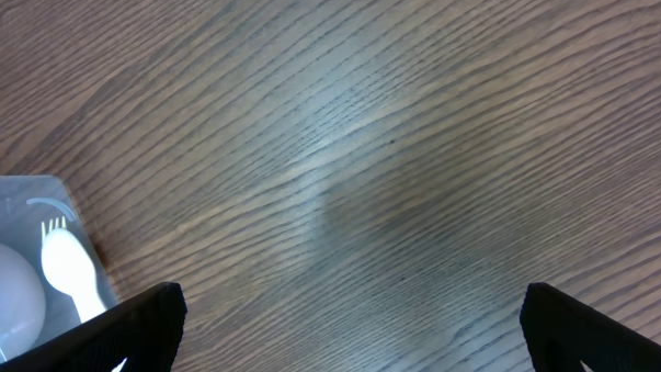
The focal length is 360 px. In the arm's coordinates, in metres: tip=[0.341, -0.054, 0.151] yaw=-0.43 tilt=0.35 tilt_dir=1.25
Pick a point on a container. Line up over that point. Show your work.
Container: at (33, 198)
Spot straight below the gripper: (357, 205)
Gap right in the image ≈ -0.248 m
Gap up in the image ≈ 0.001 m
Image right, in the arm's axes = (cos(yaw), sin(yaw)) = (cos(-0.43), sin(-0.43)) = (0.909, -0.417)
Image up, in the arm's axes = (-sin(yaw), cos(yaw)) = (0.417, 0.909)
Move = gap right * image right + gap up * image up = -0.248 * (0.909, -0.417) + 0.001 * (0.417, 0.909) = (-0.225, 0.104) m
New position = tip + move = (0.341, -0.054) + (-0.225, 0.104) = (0.116, 0.050) m
Length of the move = sqrt((-0.225)^2 + 0.104^2) = 0.248 m
Already lined up (within 0.02 m)? 0.248 >= 0.02, so no
